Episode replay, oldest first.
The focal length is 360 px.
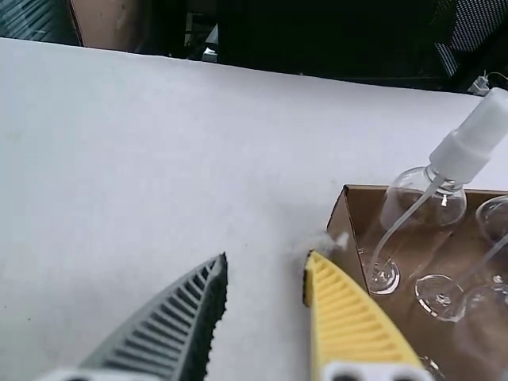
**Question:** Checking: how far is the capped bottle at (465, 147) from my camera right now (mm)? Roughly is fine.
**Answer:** 166

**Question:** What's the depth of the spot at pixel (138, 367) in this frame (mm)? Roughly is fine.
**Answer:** 78

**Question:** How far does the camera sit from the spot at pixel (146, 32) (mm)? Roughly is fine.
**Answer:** 1358

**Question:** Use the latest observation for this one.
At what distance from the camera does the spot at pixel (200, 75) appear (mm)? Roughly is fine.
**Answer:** 418

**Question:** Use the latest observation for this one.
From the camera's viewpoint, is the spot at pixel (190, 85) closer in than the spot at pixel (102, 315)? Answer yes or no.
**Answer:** No.

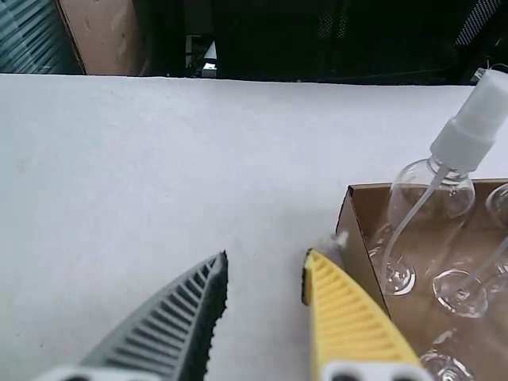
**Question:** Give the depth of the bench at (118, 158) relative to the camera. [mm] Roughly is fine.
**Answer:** 338

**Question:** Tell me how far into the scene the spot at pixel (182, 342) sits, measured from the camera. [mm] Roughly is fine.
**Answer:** 86

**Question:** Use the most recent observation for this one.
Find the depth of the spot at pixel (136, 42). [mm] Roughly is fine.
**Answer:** 1301

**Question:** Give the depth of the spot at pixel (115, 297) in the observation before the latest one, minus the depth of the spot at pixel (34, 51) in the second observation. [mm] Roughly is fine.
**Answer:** -800

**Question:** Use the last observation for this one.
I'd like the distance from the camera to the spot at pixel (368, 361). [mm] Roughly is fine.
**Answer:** 81

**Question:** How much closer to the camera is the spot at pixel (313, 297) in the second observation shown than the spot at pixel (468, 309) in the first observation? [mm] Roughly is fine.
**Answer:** 142

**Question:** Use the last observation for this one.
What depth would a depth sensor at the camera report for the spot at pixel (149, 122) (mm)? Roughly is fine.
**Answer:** 380

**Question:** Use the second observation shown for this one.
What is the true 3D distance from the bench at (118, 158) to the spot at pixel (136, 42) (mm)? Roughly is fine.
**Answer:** 1130

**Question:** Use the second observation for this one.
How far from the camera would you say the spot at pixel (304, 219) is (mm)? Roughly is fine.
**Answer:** 290

